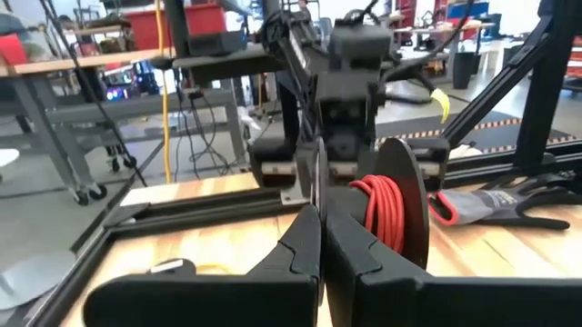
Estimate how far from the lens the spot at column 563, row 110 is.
283.2 centimeters
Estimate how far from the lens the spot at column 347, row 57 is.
30.1 centimeters
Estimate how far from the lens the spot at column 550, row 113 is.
47.4 centimeters
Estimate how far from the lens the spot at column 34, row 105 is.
184.9 centimeters
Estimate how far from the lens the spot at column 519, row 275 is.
33.6 centimeters
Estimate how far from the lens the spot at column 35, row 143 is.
246.8 centimeters
